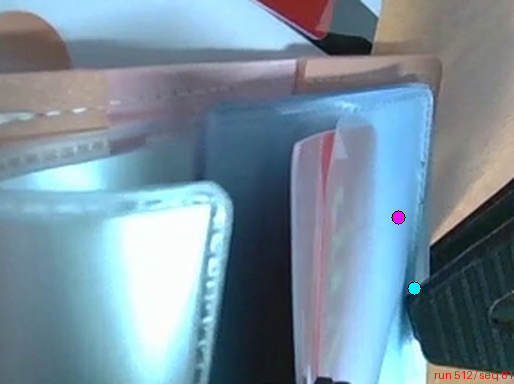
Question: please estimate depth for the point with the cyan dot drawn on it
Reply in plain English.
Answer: Depth: 14.2 cm.

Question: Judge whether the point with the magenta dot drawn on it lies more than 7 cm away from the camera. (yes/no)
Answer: Yes.

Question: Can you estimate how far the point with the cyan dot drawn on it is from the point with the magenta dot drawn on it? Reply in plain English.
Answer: approx 1.8 cm

